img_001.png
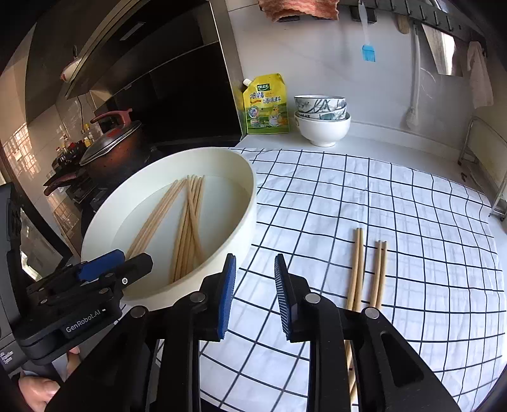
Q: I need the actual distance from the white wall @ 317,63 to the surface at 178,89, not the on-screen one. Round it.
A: 0.40 m
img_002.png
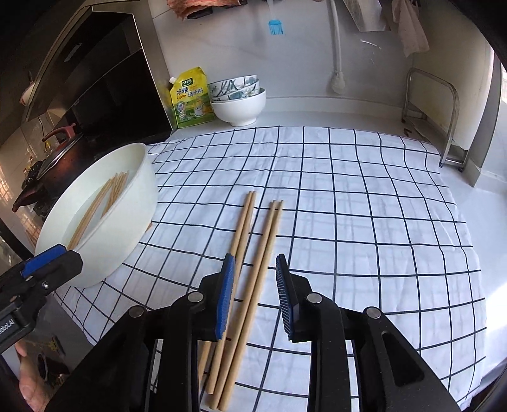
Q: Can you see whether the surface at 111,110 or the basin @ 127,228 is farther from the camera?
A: The surface at 111,110
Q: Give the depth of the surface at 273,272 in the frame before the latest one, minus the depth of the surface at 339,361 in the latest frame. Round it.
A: 0.19 m
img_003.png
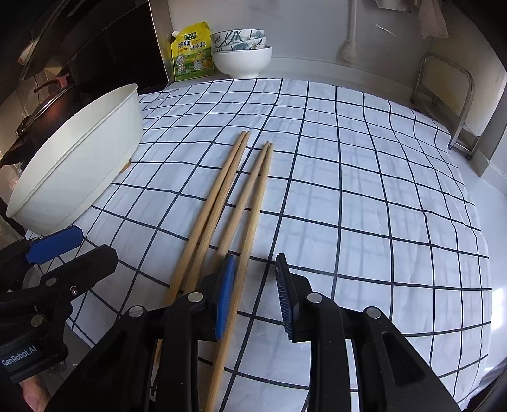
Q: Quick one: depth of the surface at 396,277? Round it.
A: 0.11 m
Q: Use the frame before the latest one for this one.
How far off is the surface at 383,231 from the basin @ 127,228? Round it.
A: 0.31 m
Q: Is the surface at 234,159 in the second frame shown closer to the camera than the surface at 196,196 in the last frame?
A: No
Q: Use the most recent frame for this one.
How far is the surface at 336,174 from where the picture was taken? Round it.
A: 0.17 m
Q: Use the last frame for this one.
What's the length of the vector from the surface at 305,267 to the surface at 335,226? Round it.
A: 0.04 m
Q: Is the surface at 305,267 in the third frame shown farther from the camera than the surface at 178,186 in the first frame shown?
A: No
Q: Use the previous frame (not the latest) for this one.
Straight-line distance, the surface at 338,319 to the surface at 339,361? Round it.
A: 0.02 m
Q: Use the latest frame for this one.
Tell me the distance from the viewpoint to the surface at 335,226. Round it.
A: 0.14 m
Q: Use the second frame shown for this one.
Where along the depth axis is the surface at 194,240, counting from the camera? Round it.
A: 0.23 m
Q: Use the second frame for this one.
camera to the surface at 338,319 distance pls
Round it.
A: 0.06 m
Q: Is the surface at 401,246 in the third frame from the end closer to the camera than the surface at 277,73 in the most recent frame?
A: Yes
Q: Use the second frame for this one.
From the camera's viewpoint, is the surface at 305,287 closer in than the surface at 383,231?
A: Yes
